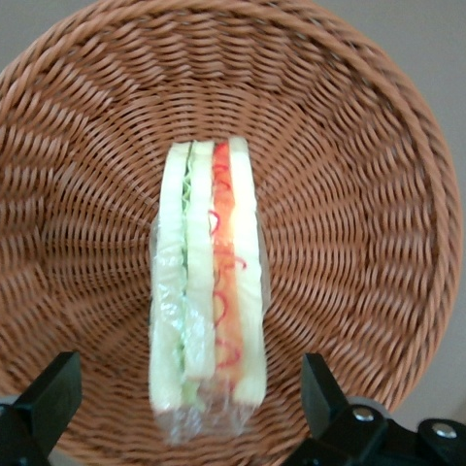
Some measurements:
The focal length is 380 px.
How much reach is still needed along the approach axis to get level with the reddish-brown wicker basket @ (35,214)?
Roughly 0.091 m ahead of the tips.
L/R offset to the sandwich from the tips?
Something like 0.006 m to the right.
lateral/vertical alignment correction for the reddish-brown wicker basket
Correction is 0.109 m to the left and 0.054 m up.
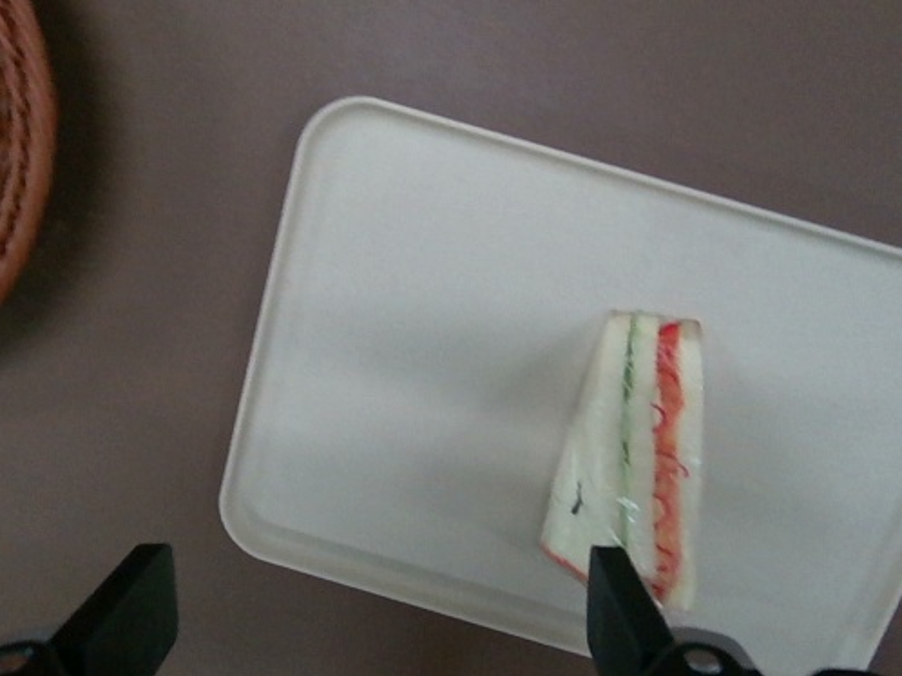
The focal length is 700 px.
How much reach is still needed along the approach axis to get level with the tray @ (399,356)?
Roughly 0.226 m ahead of the tips.
